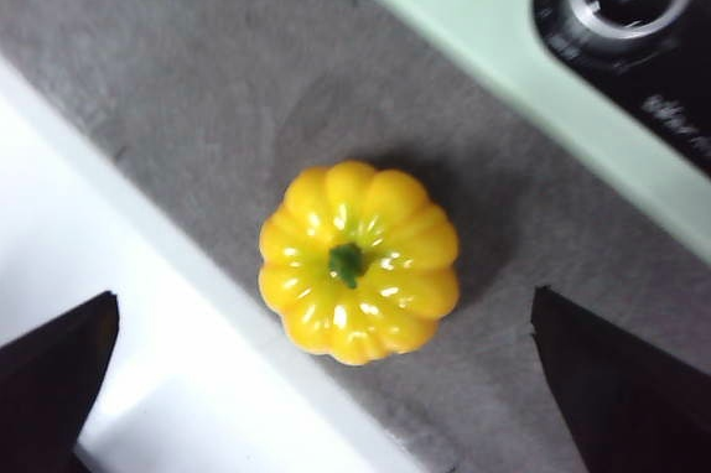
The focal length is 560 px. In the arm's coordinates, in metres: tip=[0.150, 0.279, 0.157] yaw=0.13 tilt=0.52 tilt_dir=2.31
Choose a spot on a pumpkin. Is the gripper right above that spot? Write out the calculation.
Pumpkin: at (358, 261)
Where the gripper would land: (396, 268)
Offset right in the picture ≈ -0.015 m
Offset up in the picture ≈ 0.002 m
Picture right, in the arm's axes = (cos(yaw), sin(yaw)) = (cos(0.13), sin(0.13)) = (0.992, 0.130)
Picture up, in the arm's axes = (-sin(yaw), cos(yaw)) = (-0.130, 0.992)
Move = offset right * picture right + offset up * picture up = -0.015 * (0.992, 0.130) + 0.002 * (-0.130, 0.992) = (-0.015, 0.000) m
Goal = tip + move = (0.150, 0.279) + (-0.015, 0.000) = (0.135, 0.279) m
Distance to move = sqrt((-0.015)^2 + 0.000^2) = 0.015 m
Lined up (within 0.02 m)? 0.015 < 0.02, so yes
